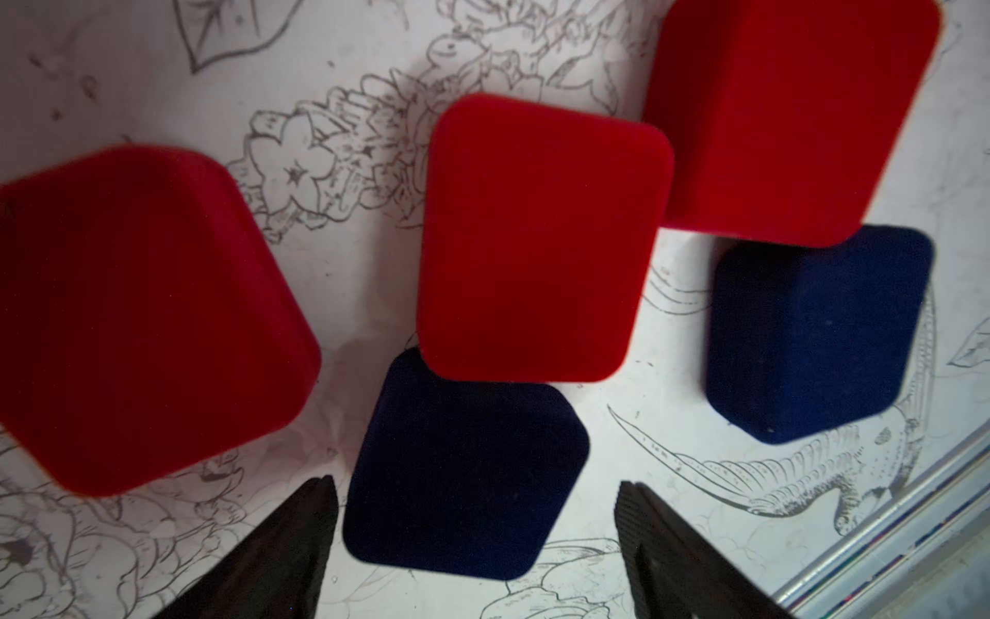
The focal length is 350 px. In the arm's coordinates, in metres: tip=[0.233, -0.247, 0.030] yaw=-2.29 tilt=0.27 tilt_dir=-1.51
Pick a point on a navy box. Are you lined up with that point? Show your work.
Navy box: pixel (465, 466)
Going straight down, the gripper lands at: (479, 499)
Gap right in the picture ≈ -0.004 m
Gap up in the picture ≈ 0.014 m
Picture right, in the arm's axes = (cos(yaw), sin(yaw)) = (cos(-2.29), sin(-2.29)) = (-0.659, -0.752)
Picture up, in the arm's axes = (-sin(yaw), cos(yaw)) = (0.752, -0.659)
Move = gap right × picture right + gap up × picture up = -0.004 × (-0.659, -0.752) + 0.014 × (0.752, -0.659) = (0.013, -0.006) m
New position = tip + move = (0.233, -0.247) + (0.013, -0.006) = (0.246, -0.253) m
Distance to move = √(0.013² + (-0.006)²) = 0.014 m
Lined up (within 0.02 m)? 0.014 < 0.02, so yes
